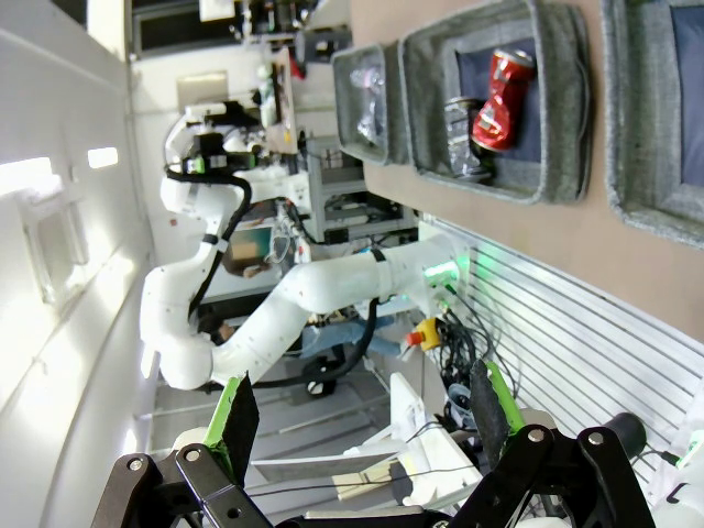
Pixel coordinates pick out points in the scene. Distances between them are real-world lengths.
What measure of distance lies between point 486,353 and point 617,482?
85.1 cm

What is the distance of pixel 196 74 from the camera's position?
15.868 feet

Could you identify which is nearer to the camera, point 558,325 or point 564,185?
point 564,185

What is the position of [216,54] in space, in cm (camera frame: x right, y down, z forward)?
(-186.5, -308.1, 485.5)

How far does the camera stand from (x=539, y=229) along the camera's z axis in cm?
46.9

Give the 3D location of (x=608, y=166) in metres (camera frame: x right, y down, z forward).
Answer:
(0.206, -0.085, 0.265)

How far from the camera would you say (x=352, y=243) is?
8.886 ft

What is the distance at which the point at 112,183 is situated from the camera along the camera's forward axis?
3.797m

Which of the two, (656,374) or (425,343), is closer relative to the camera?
(656,374)

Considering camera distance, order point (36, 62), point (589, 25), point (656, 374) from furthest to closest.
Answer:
1. point (36, 62)
2. point (656, 374)
3. point (589, 25)

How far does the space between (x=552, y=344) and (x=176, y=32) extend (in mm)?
6038

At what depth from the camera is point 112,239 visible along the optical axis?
141.89 inches

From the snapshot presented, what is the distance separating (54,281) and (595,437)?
306.8 centimetres

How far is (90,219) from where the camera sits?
3104 mm

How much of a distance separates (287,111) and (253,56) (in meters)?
3.787

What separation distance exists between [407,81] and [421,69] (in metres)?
0.032

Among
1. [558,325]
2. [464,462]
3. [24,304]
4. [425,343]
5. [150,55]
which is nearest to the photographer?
[558,325]

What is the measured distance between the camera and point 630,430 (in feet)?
1.526

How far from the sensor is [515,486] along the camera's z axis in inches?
3.09

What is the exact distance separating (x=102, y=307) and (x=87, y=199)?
39.03 inches

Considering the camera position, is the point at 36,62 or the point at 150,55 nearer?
the point at 36,62

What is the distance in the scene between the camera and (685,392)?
1.284ft

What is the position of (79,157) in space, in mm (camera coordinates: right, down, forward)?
(-2444, -1056, 2972)
